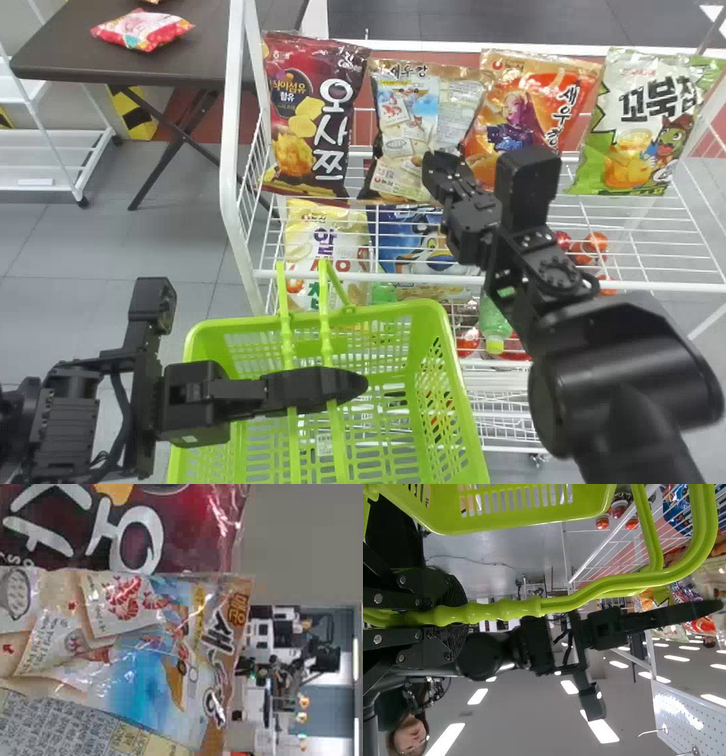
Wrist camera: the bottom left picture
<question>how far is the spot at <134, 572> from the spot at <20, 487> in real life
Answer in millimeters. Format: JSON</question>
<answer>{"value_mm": 81}</answer>
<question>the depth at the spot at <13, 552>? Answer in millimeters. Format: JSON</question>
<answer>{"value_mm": 325}</answer>
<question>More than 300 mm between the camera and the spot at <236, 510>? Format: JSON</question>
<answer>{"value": true}</answer>
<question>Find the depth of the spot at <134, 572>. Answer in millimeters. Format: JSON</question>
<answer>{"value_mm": 337}</answer>
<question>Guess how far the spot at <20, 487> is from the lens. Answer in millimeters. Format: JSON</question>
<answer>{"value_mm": 324}</answer>
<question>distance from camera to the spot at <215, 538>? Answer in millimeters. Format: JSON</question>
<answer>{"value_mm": 371}</answer>
